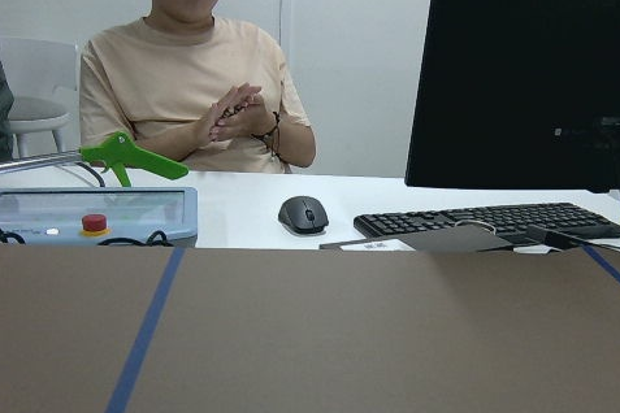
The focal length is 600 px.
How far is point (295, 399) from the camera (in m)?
0.355
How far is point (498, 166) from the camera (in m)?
0.698
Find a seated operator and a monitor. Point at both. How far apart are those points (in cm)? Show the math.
Seated operator: at (194, 88), depth: about 132.8 cm
Monitor: at (584, 62), depth: about 67.7 cm
Difference across the image: about 64.3 cm
Depth difference = 132.8 - 67.7 = 65.1 cm
Distance = sqrt(difference across the image^2 + depth difference^2) = sqrt(64.3^2 + 65.1^2) = 91.5 cm
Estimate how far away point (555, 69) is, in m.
0.671
